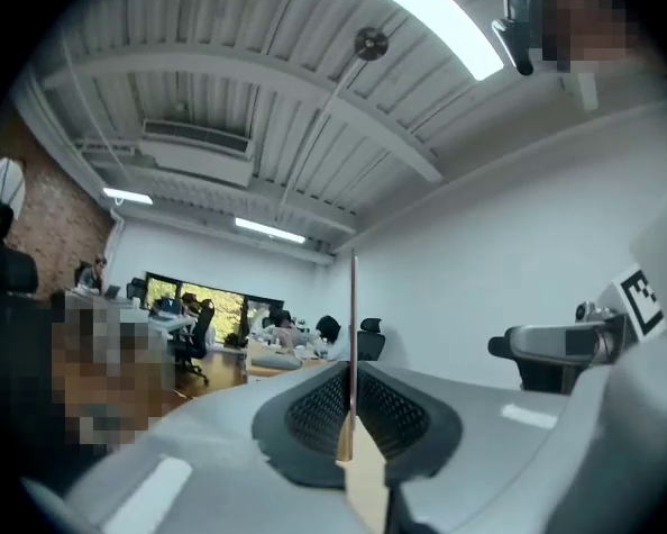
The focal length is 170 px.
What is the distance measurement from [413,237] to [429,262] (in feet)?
1.313

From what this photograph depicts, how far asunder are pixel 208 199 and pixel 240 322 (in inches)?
100.38

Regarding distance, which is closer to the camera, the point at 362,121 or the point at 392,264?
the point at 362,121

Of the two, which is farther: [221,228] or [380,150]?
[221,228]

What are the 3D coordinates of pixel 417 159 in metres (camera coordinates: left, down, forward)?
(-0.747, -1.003, 1.309)

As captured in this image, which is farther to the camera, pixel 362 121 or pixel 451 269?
pixel 451 269

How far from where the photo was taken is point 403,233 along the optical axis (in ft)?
6.564

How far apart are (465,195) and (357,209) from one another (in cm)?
170.4

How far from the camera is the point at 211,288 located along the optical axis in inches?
134.64

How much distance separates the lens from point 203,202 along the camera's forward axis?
9.748ft

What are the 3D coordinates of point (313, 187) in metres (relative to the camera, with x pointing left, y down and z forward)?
(0.300, -1.179, 2.392)

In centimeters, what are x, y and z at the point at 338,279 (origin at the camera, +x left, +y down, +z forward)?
(-9.9, 24.5, 334.2)

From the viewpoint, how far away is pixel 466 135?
44.54 inches

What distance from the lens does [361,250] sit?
111.40 inches

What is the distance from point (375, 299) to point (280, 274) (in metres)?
2.592

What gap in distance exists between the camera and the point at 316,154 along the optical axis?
183.3 centimetres

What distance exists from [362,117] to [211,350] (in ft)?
14.651

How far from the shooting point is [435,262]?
4.930 feet

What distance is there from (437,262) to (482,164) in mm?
1010

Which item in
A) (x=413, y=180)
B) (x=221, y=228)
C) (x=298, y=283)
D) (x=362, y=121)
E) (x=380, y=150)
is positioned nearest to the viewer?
(x=362, y=121)

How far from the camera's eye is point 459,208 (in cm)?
134.7

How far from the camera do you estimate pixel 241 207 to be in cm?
307.3

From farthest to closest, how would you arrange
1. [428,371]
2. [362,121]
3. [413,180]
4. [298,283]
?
[298,283] > [413,180] > [428,371] > [362,121]
